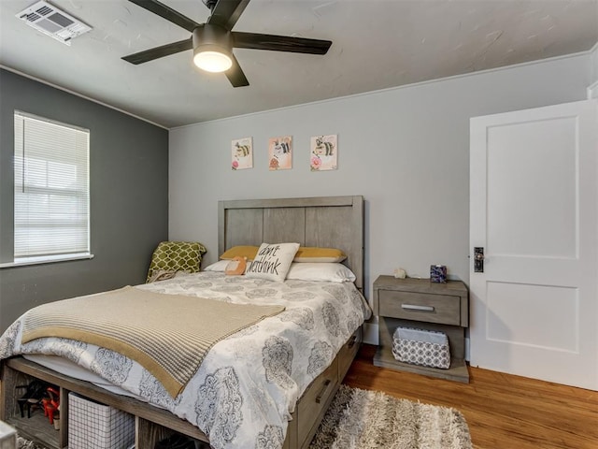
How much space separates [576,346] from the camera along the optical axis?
2057 millimetres

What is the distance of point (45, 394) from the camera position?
1719mm

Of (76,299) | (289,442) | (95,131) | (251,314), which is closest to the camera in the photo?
(289,442)

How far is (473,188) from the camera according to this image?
7.75ft

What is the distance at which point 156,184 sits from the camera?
12.3 ft

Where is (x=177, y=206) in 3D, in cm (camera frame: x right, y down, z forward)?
(-162, -24, 389)

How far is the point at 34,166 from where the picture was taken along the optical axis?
257cm

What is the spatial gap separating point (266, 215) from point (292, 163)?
0.65 metres

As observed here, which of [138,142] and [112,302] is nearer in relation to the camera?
[112,302]

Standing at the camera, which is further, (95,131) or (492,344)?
(95,131)

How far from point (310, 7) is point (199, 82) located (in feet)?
4.41

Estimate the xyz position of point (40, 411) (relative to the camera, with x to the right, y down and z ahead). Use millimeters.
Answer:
(-1538, 1110, 1724)

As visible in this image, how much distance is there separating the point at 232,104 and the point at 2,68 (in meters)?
1.86

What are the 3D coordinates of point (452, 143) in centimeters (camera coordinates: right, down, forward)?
(136, -72, 257)

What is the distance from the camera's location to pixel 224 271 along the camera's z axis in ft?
9.39

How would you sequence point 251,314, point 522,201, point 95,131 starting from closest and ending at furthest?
1. point 251,314
2. point 522,201
3. point 95,131

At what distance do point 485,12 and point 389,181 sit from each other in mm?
1383

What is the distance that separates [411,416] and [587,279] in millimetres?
1576

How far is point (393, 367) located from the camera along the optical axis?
7.68 feet

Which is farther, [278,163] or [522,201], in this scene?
[278,163]

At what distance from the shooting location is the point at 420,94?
8.78ft

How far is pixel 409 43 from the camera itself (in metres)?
2.07

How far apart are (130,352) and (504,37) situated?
2.92 m
